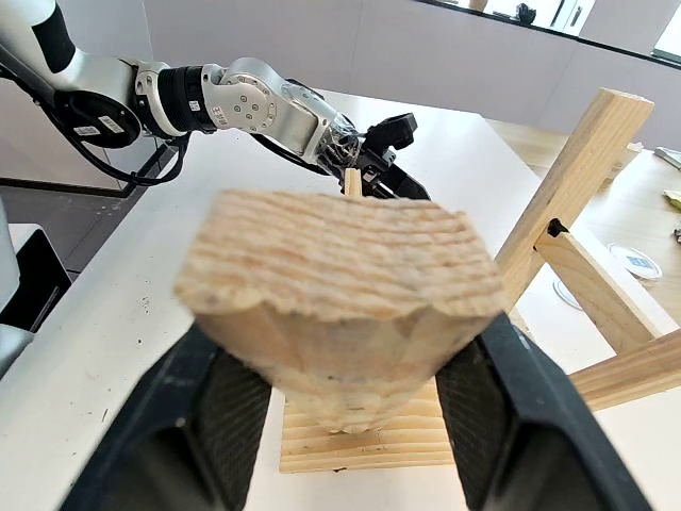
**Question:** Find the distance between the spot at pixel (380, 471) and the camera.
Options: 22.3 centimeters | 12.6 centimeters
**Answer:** 22.3 centimeters

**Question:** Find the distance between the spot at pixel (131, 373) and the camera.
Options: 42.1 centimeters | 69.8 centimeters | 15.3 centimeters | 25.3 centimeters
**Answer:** 25.3 centimeters

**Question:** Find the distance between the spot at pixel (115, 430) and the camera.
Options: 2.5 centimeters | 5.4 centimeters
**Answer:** 5.4 centimeters

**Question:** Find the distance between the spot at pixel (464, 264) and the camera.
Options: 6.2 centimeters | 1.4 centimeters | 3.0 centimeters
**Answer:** 6.2 centimeters

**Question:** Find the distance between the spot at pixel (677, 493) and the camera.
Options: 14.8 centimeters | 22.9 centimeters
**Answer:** 22.9 centimeters

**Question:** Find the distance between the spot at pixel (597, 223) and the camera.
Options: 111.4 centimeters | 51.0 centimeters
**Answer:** 51.0 centimeters

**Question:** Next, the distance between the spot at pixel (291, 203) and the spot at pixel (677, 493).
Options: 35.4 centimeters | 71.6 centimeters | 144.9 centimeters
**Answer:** 35.4 centimeters

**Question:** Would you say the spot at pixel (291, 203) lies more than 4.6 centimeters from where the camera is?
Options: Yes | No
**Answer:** Yes

